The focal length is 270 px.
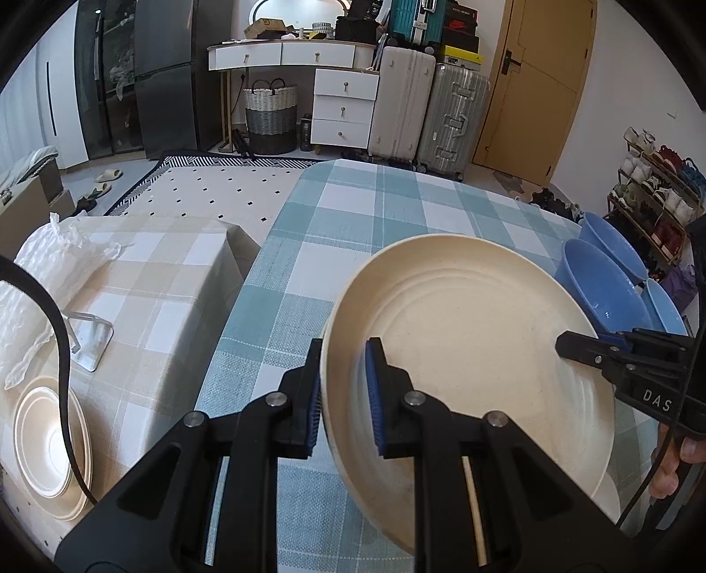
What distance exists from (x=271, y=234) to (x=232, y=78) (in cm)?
214.9

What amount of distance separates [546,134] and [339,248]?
2987 mm

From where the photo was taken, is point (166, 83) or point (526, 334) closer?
point (526, 334)

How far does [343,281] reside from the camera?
1.022ft

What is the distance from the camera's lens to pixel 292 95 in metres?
1.608

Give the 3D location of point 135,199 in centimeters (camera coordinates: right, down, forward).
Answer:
(-137.5, -48.8, 131.0)

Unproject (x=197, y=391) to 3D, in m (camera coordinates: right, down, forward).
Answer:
(-0.245, 0.192, 0.364)

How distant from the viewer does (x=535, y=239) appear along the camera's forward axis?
45.0 centimetres

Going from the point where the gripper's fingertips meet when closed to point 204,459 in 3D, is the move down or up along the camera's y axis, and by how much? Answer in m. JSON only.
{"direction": "down", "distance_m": 0.018}

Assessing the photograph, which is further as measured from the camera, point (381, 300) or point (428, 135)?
point (428, 135)

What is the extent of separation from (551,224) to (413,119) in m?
1.390

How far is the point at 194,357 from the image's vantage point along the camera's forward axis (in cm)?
36.8

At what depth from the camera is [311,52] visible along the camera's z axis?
49.97 inches

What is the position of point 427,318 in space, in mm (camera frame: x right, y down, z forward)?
(58, 31, 186)

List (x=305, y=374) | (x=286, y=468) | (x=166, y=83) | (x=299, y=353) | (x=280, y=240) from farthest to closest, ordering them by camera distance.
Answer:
(x=166, y=83)
(x=280, y=240)
(x=299, y=353)
(x=286, y=468)
(x=305, y=374)

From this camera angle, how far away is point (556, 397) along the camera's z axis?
0.499 ft

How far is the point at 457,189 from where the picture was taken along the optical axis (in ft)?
1.774

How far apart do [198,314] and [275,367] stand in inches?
9.45

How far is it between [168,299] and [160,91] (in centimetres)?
204.6

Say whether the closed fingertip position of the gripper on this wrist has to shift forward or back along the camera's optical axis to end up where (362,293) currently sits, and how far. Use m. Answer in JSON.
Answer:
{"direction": "forward", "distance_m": 0.033}

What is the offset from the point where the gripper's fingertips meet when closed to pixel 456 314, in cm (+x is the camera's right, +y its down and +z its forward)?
(8.4, -0.5, 6.1)

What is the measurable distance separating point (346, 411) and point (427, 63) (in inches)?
74.05

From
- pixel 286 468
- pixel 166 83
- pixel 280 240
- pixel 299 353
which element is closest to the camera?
pixel 286 468

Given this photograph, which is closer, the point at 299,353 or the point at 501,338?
the point at 501,338

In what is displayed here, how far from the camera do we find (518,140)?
2.068 m

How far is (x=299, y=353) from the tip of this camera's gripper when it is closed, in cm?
12.5

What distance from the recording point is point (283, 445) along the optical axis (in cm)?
6.4
